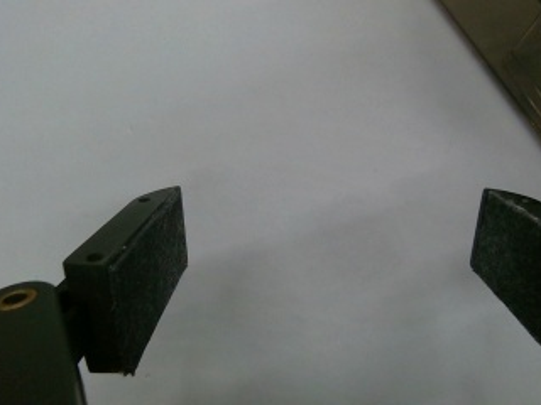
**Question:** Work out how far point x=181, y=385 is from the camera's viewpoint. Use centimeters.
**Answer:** Around 11.9 cm.

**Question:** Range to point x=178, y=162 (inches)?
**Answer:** Around 6.0 in.

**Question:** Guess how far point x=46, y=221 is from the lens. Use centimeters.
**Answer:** Around 14.6 cm.

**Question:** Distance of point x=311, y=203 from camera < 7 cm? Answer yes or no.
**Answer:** No.

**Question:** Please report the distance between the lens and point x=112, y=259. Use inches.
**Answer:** Around 2.7 in.

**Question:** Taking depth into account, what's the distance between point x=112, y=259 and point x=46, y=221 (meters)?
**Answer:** Around 0.096 m.

